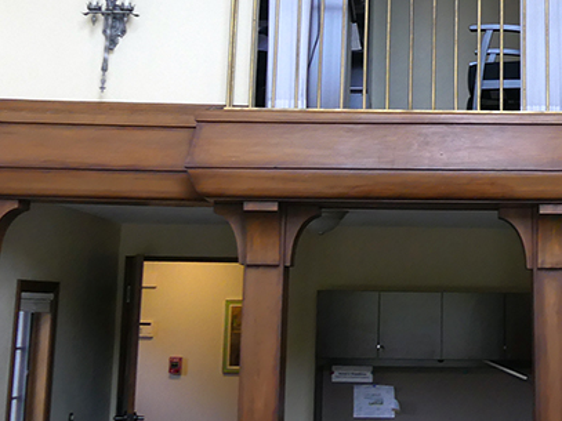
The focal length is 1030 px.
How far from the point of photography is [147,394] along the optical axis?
32.4 ft

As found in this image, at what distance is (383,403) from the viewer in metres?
7.79

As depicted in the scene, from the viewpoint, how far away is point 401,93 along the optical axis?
828 cm

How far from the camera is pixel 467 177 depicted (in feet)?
15.5

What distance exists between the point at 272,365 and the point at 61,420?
2.85 m

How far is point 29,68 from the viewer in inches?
211

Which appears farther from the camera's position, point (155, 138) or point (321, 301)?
point (321, 301)

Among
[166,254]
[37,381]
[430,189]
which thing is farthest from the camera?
[166,254]

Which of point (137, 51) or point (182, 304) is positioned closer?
point (137, 51)

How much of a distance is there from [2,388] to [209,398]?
3.64 m

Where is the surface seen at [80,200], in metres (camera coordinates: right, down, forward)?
(-0.98, -0.06, 5.31)

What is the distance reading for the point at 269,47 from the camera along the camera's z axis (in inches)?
205

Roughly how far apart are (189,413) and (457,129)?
567cm

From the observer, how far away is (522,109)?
4930 mm

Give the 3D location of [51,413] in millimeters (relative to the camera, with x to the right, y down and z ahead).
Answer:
(-1465, 1303, 7166)

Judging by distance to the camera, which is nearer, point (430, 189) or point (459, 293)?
point (430, 189)

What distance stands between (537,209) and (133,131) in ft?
6.58

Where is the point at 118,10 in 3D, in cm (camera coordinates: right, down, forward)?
(-80, -100, 521)

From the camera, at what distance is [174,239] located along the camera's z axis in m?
8.47

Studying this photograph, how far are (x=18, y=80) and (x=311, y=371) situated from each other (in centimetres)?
339

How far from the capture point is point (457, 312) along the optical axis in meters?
7.51

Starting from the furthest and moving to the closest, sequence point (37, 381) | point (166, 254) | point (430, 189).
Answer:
point (166, 254)
point (37, 381)
point (430, 189)

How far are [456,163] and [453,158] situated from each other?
0.10ft
